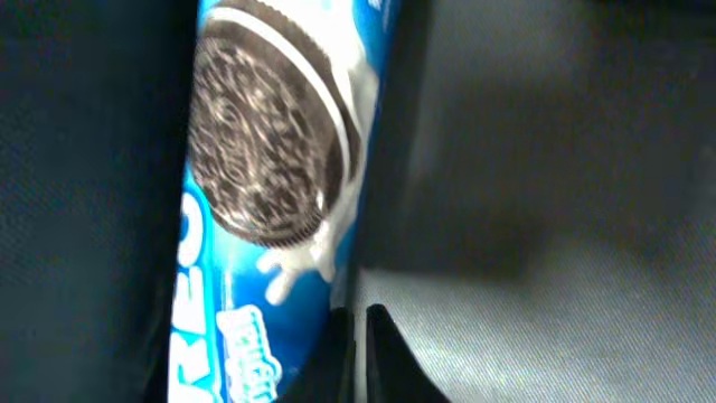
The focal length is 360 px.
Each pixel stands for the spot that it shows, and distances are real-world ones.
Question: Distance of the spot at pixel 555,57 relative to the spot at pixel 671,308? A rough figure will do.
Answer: About 75 mm

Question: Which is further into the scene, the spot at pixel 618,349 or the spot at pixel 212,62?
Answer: The spot at pixel 618,349

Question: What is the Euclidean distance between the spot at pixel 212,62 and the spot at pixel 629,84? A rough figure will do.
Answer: About 100 mm

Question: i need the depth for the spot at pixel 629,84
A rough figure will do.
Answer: About 91 mm

